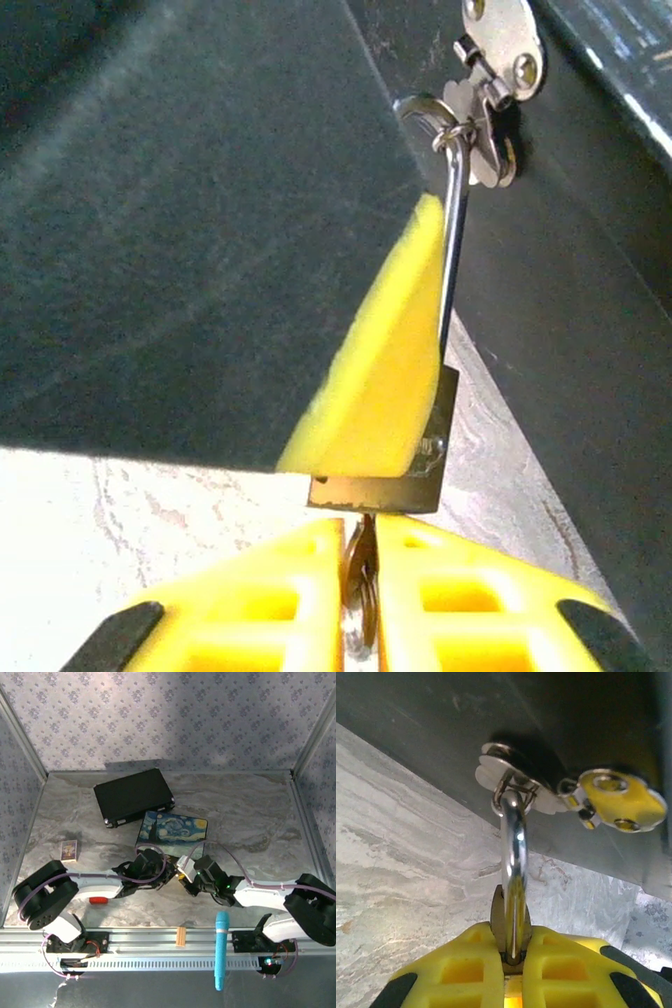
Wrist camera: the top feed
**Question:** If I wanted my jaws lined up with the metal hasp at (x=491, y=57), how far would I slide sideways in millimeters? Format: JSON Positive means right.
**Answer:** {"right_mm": 24}

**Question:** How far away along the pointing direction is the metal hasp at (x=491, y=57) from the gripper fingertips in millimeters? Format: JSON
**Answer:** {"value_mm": 40}

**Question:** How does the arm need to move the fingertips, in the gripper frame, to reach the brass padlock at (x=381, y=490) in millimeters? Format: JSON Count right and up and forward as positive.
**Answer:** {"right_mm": 3, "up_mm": 13, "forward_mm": -2}

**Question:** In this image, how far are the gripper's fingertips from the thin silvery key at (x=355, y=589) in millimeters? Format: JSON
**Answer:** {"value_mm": 7}

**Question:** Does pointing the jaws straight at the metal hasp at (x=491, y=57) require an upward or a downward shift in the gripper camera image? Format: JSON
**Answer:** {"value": "up"}

